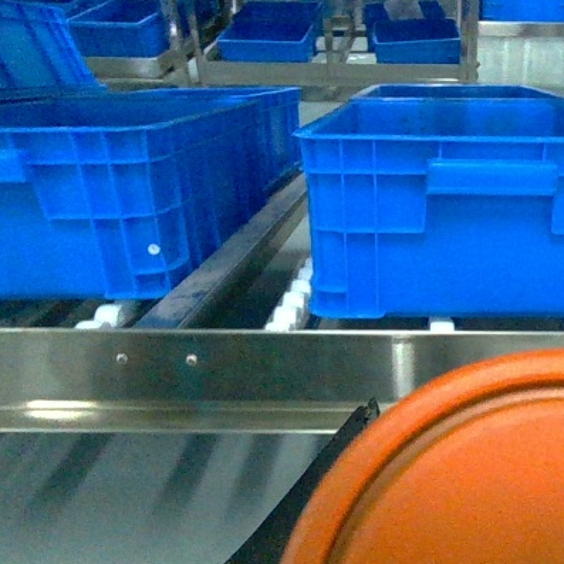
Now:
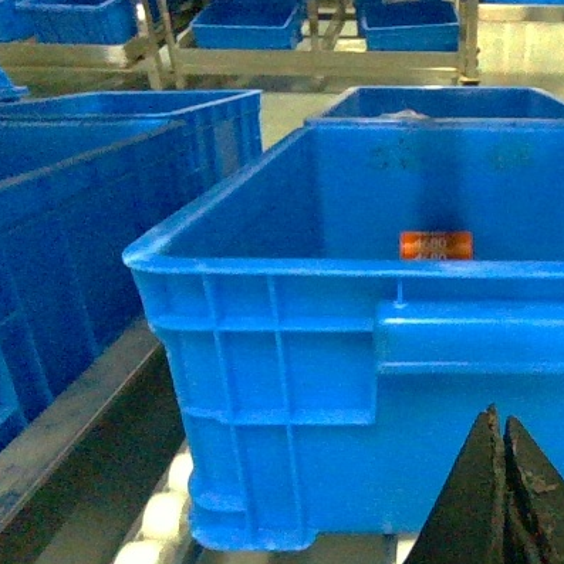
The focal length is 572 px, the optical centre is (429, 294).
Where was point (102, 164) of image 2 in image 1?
[222, 118]
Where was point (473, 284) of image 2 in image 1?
[477, 147]
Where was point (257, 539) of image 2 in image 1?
[352, 310]
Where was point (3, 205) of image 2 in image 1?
[186, 130]
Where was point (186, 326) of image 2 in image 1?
[326, 171]
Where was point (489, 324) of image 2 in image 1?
[486, 166]
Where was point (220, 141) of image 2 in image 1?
[274, 123]
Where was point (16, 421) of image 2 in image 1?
[186, 267]
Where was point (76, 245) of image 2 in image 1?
[211, 168]
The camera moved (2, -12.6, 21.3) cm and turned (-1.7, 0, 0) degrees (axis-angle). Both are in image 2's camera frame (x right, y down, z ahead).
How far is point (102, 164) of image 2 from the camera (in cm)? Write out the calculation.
Same point in image 1: (222, 118)
Lens distortion: small
With the camera's turn undone = (222, 118) rotated by (1.7, 0, 0) degrees = (220, 99)
Parallax in x = 220 − 102 = 118 px
Pixels from centre = 220 − 429 = -209 px
Depth = (focal length × move right − pixels from centre × move ahead) ÷ parallax = (572 × 2 − (-209) × 21.3) ÷ 118 = (1144 − (-4451.7)) ÷ 118 = 5595.7 ÷ 118 = 47.4 cm
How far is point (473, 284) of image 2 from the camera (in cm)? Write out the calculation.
Same point in image 1: (477, 147)
Lens distortion: small
With the camera's turn undone = (477, 147) rotated by (1.7, 0, 0) degrees = (477, 129)
Parallax in y = 129 − 284 = -155 px
Pixels from centre = 129 − 294 = -165 px
Depth = (focal length × move down − pixels from centre × move ahead) ÷ parallax = (572 × (-12.6) − (-165) × 21.3) ÷ (-155) = (-7207.2 − (-3514.5)) ÷ (-155) = -3692.7 ÷ (-155) = 23.8 cm
